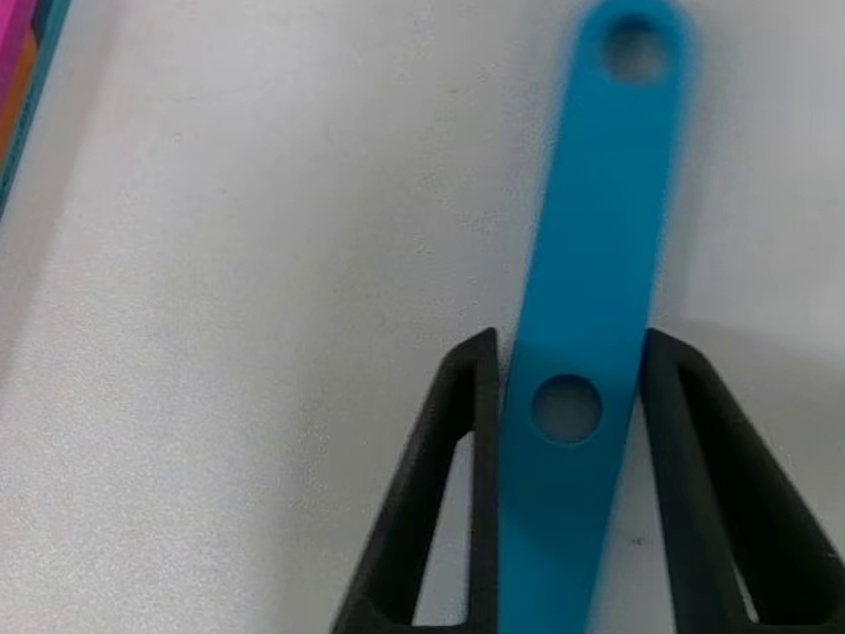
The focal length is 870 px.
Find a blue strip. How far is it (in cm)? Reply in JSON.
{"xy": [600, 246], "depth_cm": 12.0}
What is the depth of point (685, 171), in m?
0.13
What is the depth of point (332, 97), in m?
0.13
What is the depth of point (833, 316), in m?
0.13
